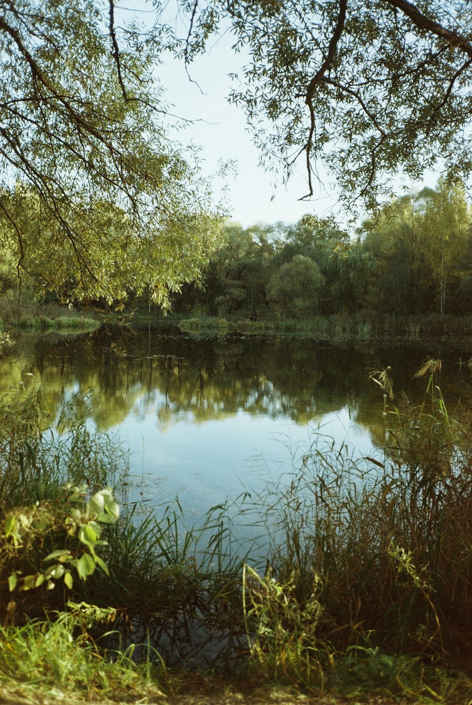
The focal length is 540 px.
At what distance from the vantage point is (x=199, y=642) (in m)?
3.88

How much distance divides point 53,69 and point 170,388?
34.8 ft

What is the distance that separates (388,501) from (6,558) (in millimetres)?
3049

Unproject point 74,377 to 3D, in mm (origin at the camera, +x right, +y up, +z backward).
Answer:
(-4951, -768, -16562)

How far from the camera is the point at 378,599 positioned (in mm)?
3715

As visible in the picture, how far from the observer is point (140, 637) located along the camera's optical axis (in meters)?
3.90

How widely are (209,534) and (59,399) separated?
7.94 meters

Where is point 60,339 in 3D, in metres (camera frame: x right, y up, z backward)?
(-9.93, 0.75, -30.44)

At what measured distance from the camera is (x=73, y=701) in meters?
2.34

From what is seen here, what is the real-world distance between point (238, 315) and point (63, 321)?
57.1ft

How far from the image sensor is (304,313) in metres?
44.4

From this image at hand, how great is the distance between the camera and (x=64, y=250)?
7.31 metres

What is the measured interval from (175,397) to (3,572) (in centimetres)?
1105

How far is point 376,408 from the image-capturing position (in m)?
13.2

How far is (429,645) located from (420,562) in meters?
0.59

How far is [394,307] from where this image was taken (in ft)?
125

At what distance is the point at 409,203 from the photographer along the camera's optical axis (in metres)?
39.8

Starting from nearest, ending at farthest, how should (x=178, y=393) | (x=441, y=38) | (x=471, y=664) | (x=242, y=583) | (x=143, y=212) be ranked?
1. (x=471, y=664)
2. (x=242, y=583)
3. (x=441, y=38)
4. (x=143, y=212)
5. (x=178, y=393)

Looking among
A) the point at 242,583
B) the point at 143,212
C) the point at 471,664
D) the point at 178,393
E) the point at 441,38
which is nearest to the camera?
the point at 471,664

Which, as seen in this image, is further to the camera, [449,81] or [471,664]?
[449,81]

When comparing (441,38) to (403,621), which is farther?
(441,38)

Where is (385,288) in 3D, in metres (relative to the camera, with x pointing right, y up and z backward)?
(10.56, 4.51, -38.12)
